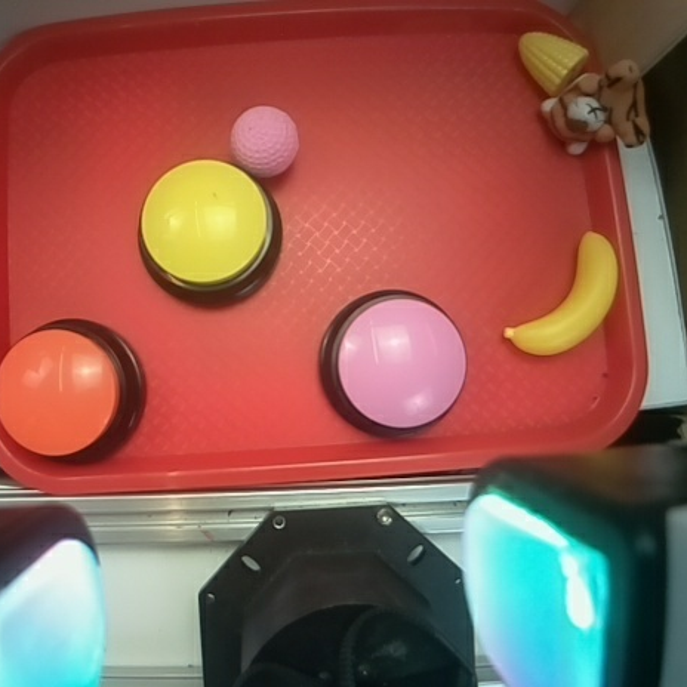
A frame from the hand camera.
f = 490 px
Taking depth into account, what's the distance between the orange button at (61, 391) and the red tray at (461, 120)? A rough figure will do.

30 centimeters.

Determine whether the pink ball is wider than 2 centimeters. True or false?

True.

What distance is the toy corn from the camera at? A rough figure will do.

29 centimeters.

Kindly provide the distance between the toy corn at (551, 61) and the toy banana at (569, 304). A rough figure will do.

16 centimeters.

Check which of the yellow button at (208, 225) and the red tray is farther from the camera.

The red tray.

